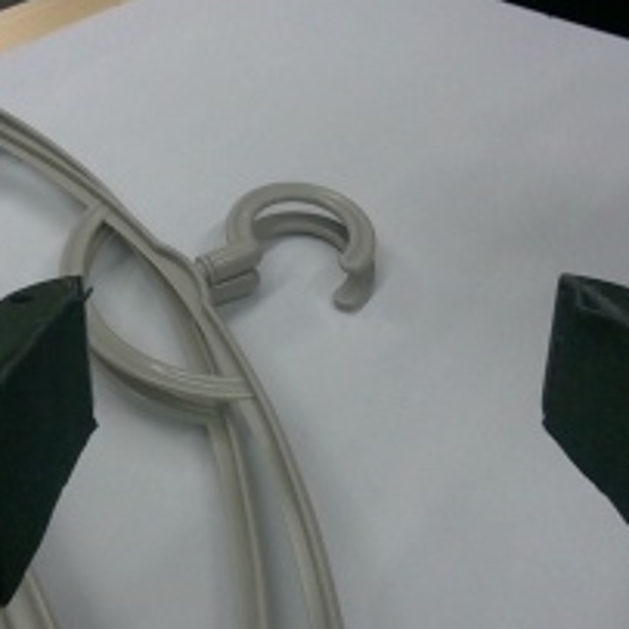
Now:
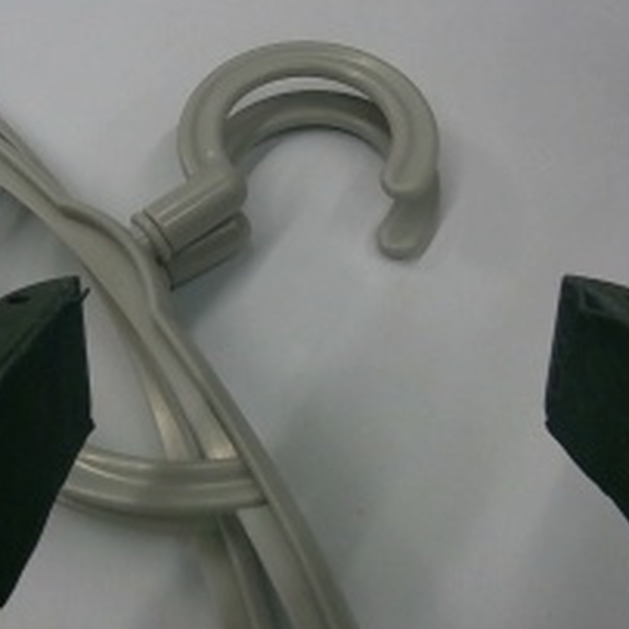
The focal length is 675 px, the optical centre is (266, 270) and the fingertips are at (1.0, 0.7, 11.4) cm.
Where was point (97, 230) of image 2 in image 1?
[175, 261]
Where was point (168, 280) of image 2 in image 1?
[213, 297]
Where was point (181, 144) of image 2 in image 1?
[227, 225]
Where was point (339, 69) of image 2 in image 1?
[322, 200]
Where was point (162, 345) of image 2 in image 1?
[208, 322]
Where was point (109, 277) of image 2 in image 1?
[180, 284]
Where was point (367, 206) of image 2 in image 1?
[330, 279]
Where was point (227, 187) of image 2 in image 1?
[252, 250]
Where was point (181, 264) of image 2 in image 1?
[219, 292]
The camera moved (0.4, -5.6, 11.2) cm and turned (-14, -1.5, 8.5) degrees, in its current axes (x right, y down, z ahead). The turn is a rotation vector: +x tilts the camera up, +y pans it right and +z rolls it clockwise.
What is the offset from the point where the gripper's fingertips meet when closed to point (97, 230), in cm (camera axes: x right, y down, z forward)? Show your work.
Same point in image 1: (175, 261)
Lens distortion: small
Without the rotation = (175, 261) rotated by (14, 1.5, -8.5) degrees = (178, 106)
Parallax in y = 106 - 230 = -124 px
Pixels from centre = 106 - 270 = -164 px
Depth = (focal length * move down - pixels from centre * move ahead) / parallax = (675 * (-5.6) - (-164) * 11.2) / (-124) = (-3780 - (-1836.8)) / (-124) = -1943.2 / (-124) = 15.7 cm
Right of the camera = (x - centre x) * depth / focal length = (97 - 266) * 15.7 / 675 = -3.9 cm
Down from the camera = (y - centre y) * depth / focal length = (230 - 270) * 15.7 / 675 = -0.9 cm
Offset = (right, down, depth) - fingertips = (-3.9, -0.9, 15.7) - (1.0, 0.7, 11.4) = (-4.9, -1.6, 4.3) cm
If I closed now, would that point be between the fingertips? no
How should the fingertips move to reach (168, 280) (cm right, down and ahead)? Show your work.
Same point in image 1: (213, 297)
Lens distortion: small
Without the rotation = (213, 297) rotated by (14, 1.5, -8.5) degrees = (222, 137)
Parallax in y = 137 - 280 = -143 px
Pixels from centre = 137 - 270 = -133 px
Depth = (focal length * move down - pixels from centre * move ahead) / parallax = (675 * (-5.6) - (-133) * 11.2) / (-143) = (-3780 - (-1489.6)) / (-143) = -2290.4 / (-143) = 16.0 cm
Right of the camera = (x - centre x) * depth / focal length = (168 - 266) * 16.0 / 675 = -2.3 cm
Down from the camera = (y - centre y) * depth / focal length = (280 - 270) * 16.0 / 675 = 0.2 cm
Offset = (right, down, depth) - fingertips = (-2.3, 0.2, 16.0) - (1.0, 0.7, 11.4) = (-3.3, -0.5, 4.6) cm
If I closed now, would that point be between the fingertips? no
